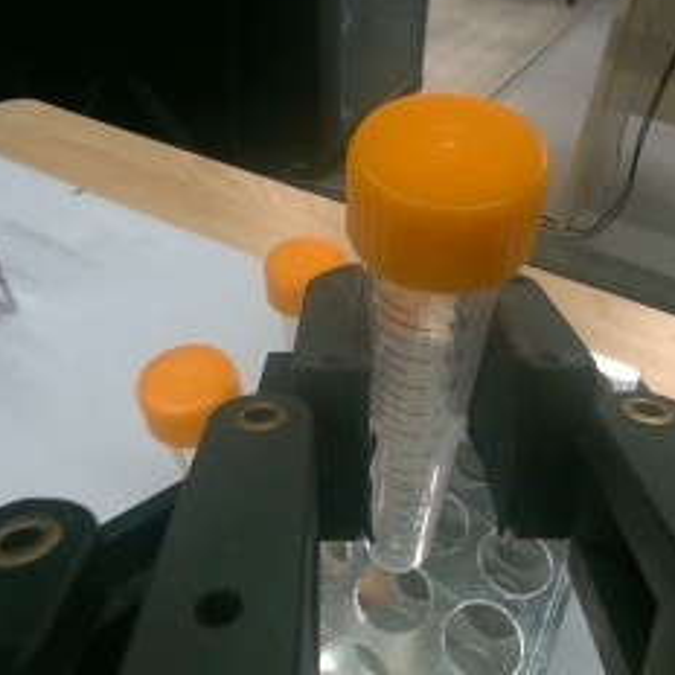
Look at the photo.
### What's the depth of the bright orange cap at (446, 155) in this frame?
6cm.

### open gripper how much for the bright orange cap at (446, 155)?
2cm.

